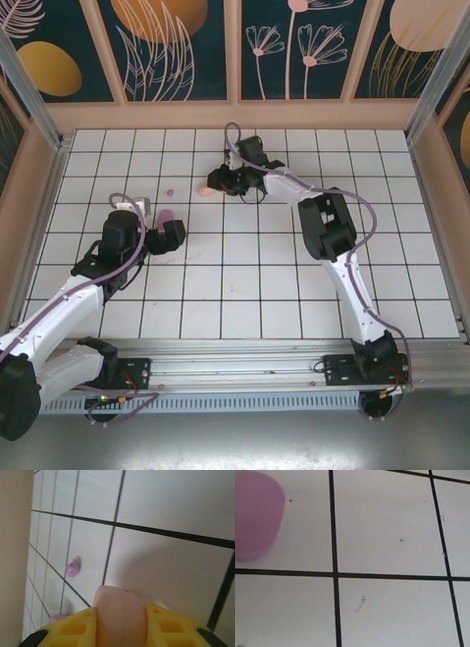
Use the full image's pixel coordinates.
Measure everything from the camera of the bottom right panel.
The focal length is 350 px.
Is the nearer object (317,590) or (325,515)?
(317,590)

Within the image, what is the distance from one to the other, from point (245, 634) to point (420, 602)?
129 mm

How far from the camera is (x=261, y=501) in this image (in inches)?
8.93

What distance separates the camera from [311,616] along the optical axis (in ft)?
0.782

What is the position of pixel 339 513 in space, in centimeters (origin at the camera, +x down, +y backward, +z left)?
(-3.6, -27.2, 1.0)

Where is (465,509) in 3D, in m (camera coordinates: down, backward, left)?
(-0.046, -0.321, -0.108)

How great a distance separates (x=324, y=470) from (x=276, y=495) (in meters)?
0.063

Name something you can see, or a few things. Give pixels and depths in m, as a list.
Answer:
- purple case (249, 516): 0.221 m

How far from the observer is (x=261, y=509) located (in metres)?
0.225

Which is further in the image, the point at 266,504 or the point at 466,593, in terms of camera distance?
the point at 466,593

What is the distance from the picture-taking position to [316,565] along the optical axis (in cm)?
25.1

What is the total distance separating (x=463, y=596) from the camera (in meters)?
0.287

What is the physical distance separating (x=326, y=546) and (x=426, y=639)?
10.2cm

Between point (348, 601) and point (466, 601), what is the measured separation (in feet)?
0.343

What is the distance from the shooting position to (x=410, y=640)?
257 millimetres

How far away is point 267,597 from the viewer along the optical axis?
0.232 m

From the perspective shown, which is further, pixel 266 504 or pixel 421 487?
pixel 421 487

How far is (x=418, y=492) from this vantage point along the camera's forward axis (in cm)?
30.8
